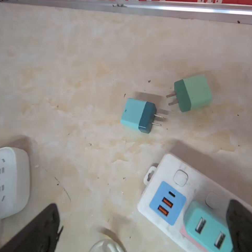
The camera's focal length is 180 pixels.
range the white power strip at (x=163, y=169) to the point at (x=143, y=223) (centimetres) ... 7.8
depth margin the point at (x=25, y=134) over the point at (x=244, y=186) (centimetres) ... 12.3
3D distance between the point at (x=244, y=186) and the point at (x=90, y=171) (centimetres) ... 21.7
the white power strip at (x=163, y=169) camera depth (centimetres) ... 22.3
